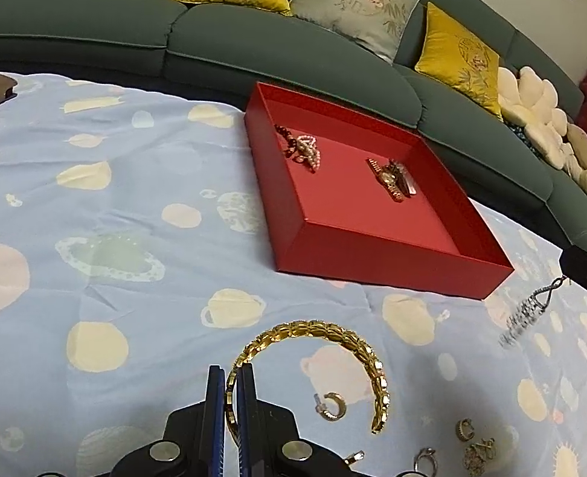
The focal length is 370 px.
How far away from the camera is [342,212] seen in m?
0.36

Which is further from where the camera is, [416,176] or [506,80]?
[506,80]

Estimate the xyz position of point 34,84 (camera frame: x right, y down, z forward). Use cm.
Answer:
(-29.1, -19.4, 33.6)

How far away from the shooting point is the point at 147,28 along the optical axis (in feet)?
2.50

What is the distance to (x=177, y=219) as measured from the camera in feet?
0.87

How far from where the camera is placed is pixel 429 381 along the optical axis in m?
0.25

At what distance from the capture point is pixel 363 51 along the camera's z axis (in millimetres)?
1101

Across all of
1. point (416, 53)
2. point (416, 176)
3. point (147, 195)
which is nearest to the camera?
point (147, 195)

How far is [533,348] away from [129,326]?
1.325 feet

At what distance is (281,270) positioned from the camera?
26.6 cm

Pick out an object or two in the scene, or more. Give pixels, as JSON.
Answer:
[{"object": "gold bangle", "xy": [362, 354]}, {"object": "silver chain", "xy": [525, 312]}]

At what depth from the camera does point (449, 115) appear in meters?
1.05

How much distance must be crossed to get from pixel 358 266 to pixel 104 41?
837 mm

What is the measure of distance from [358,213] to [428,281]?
98mm

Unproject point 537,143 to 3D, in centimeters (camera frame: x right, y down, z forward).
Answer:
(103.1, -42.4, 129.5)

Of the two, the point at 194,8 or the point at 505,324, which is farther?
the point at 194,8

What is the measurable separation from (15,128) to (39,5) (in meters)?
0.75

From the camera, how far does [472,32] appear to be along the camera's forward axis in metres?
1.40
